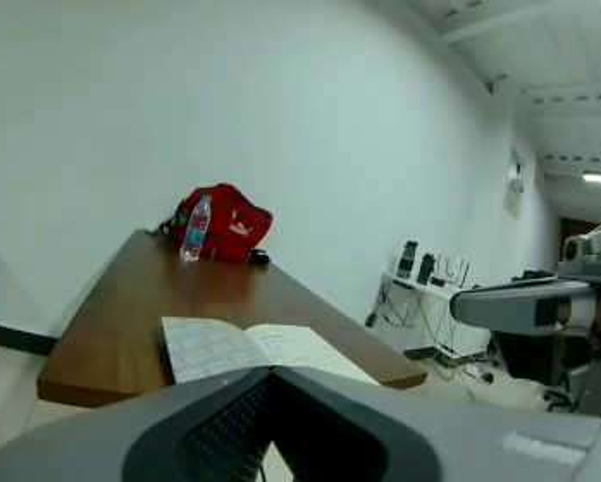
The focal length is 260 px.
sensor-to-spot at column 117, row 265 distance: 0.52 meters.
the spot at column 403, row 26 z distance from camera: 1.51 meters.
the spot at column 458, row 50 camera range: 1.86 meters.
